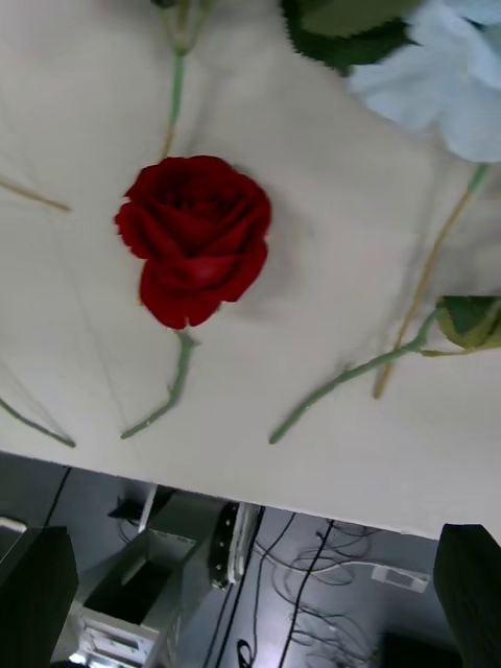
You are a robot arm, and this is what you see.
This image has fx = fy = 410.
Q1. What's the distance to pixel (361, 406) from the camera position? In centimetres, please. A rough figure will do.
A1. 31 cm

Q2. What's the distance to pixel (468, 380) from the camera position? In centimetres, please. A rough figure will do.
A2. 27 cm

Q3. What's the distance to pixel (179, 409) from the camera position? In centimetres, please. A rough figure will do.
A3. 37 cm

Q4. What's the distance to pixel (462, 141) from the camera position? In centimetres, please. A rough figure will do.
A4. 20 cm

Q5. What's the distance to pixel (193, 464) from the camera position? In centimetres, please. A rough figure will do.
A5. 42 cm

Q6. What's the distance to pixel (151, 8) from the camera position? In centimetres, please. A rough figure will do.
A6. 20 cm

